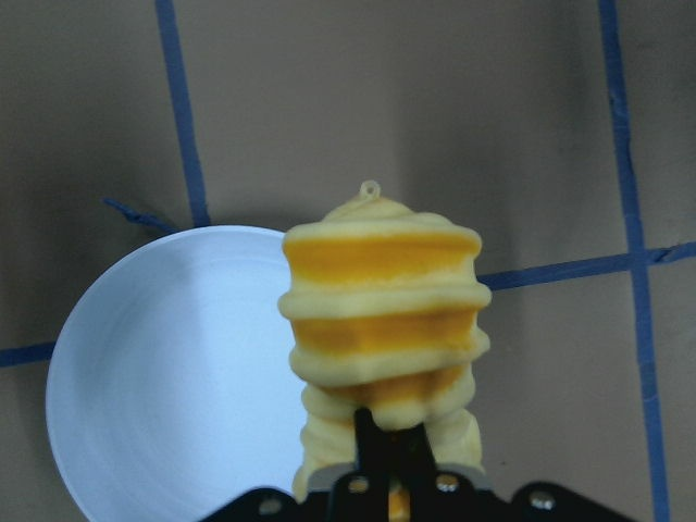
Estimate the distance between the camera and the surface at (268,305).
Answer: roughly 11.3 inches
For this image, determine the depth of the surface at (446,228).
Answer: roughly 5.5 inches
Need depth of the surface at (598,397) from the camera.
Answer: roughly 11.8 inches
